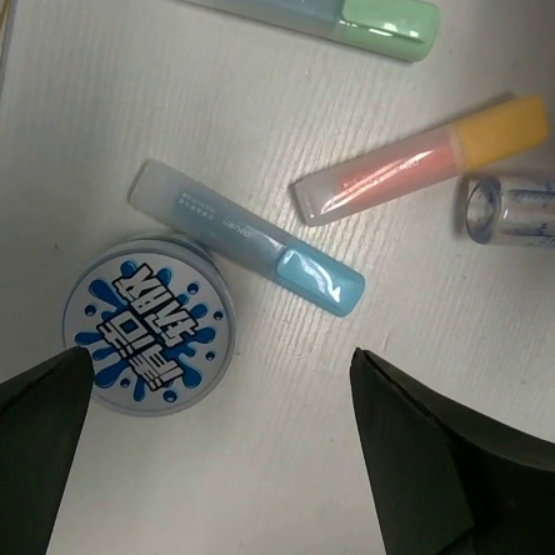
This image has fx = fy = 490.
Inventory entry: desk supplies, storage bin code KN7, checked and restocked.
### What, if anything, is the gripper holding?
The gripper is not holding anything.

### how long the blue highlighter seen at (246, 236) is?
0.118 metres, roughly.

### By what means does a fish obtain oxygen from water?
A fish obtains oxygen from water by means of its gills.

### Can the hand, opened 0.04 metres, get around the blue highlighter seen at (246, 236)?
Yes.

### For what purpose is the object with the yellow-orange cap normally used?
Marking or highlighting text

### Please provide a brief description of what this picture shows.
The picture shows three highlighters with differently coloured caps, a round container with a blue splash design and a partly visible clear cylindrical object on a pale surface, with dark gripper fingers at the lower edges.

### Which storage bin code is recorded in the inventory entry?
KN7

